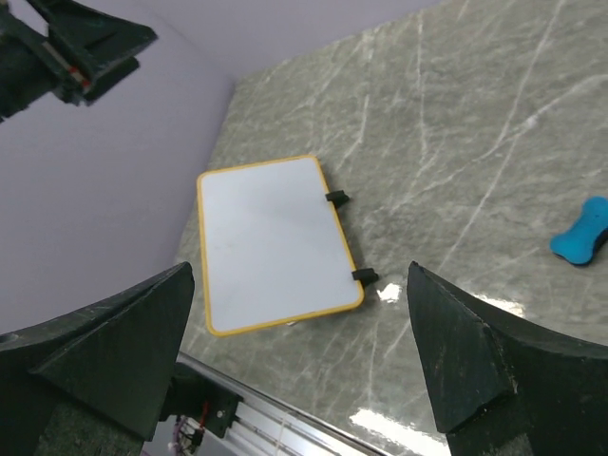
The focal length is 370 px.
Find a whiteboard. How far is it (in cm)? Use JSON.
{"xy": [279, 265], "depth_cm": 53.3}
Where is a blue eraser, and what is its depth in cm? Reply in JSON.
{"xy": [577, 246], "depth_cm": 37.1}
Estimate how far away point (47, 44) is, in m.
0.33
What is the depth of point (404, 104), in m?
0.61
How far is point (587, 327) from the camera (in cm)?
36.0
